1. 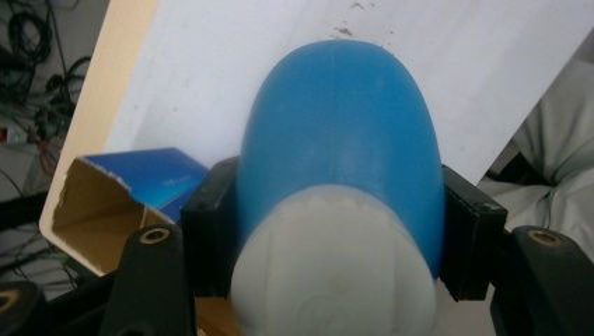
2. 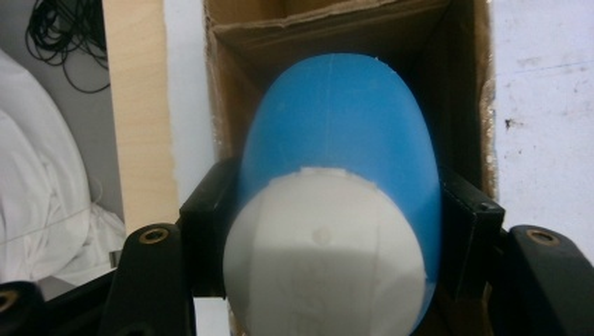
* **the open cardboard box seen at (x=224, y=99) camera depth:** 0.12 m
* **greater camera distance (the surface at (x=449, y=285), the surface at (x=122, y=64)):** The surface at (x=122, y=64)
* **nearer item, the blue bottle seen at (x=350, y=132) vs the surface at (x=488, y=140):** The blue bottle seen at (x=350, y=132)
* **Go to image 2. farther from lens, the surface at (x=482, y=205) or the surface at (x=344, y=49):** The surface at (x=344, y=49)
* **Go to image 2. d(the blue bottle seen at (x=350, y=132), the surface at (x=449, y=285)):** 0.05 m
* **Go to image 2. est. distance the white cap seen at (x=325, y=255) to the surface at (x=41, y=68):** 1.51 m
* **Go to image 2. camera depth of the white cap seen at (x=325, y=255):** 0.06 m
